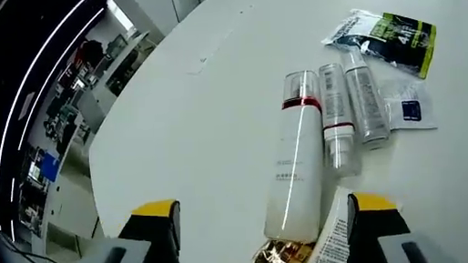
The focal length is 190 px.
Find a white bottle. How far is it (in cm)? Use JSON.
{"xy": [292, 215], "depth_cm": 12.4}
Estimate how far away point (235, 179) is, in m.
0.205
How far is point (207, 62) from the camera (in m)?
0.408
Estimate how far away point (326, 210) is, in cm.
14.7
